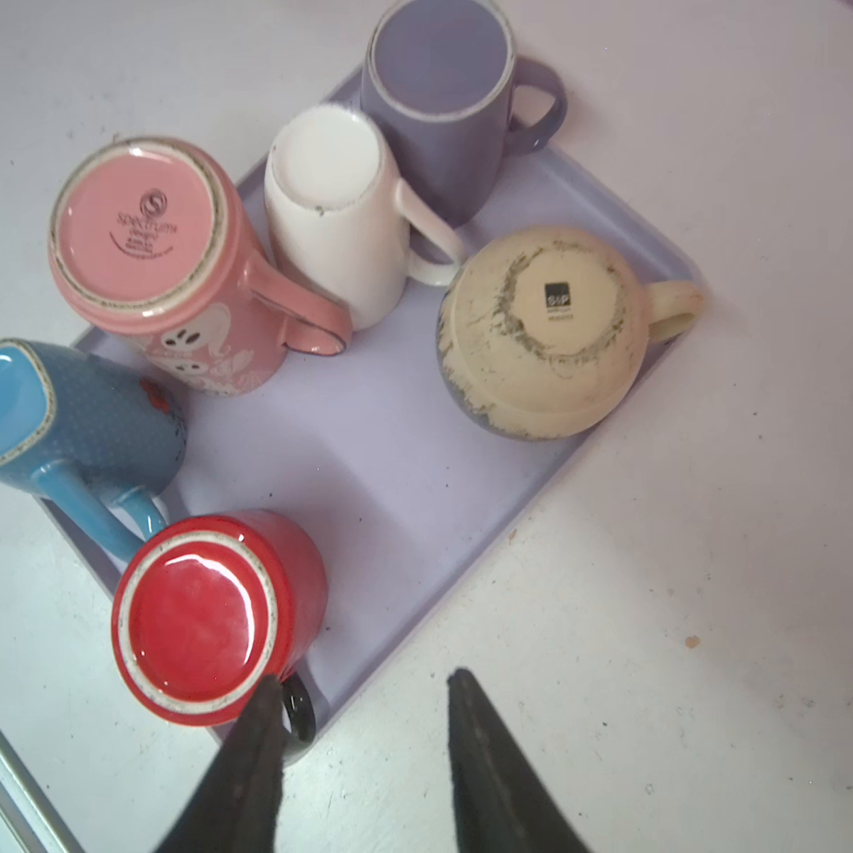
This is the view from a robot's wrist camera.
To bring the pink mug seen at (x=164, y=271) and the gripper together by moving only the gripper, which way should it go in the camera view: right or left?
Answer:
left
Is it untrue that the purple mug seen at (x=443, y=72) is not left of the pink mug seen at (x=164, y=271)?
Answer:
no
